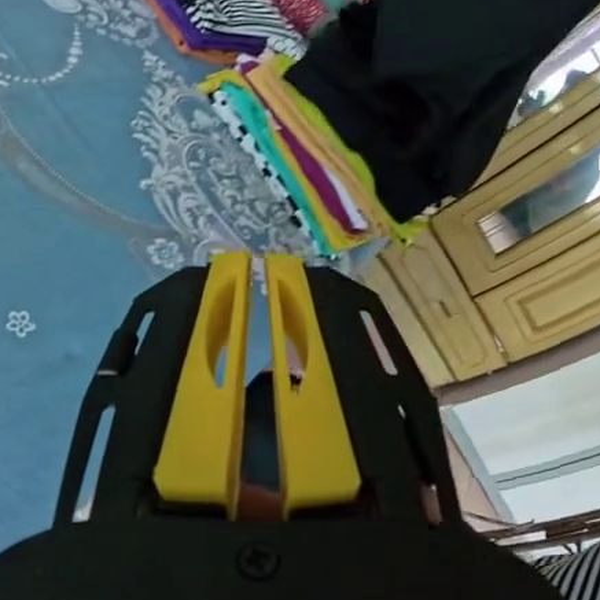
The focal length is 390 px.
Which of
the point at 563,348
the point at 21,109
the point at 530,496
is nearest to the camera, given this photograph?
the point at 21,109

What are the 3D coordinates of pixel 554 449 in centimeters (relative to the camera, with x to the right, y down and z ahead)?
(168.8, 99.8, 216.7)

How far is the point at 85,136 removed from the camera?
550mm

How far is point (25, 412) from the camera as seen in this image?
355 mm

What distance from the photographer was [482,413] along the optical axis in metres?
2.405

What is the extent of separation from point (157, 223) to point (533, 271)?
2.010 meters

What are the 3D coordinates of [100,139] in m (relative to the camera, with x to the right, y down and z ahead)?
(-0.341, -0.276, 0.572)

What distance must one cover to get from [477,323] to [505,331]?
0.184 m

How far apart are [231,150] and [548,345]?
211.5 centimetres

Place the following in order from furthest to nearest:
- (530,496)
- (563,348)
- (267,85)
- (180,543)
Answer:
1. (530,496)
2. (563,348)
3. (267,85)
4. (180,543)

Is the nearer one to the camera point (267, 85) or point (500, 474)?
point (267, 85)

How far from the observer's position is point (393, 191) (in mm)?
766

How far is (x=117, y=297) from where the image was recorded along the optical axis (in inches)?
19.47

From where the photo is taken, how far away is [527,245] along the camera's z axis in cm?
187.7

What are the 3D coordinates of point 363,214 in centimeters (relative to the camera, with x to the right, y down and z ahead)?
(13.5, -17.7, 79.7)

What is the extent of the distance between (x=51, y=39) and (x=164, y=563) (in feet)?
2.946

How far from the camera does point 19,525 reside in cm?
30.1

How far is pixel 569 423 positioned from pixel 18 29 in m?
2.998

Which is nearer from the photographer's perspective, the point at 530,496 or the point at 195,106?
the point at 195,106

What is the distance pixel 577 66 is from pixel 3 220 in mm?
2218

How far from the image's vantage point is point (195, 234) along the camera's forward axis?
64.2 centimetres

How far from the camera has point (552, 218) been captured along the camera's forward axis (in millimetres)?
1752
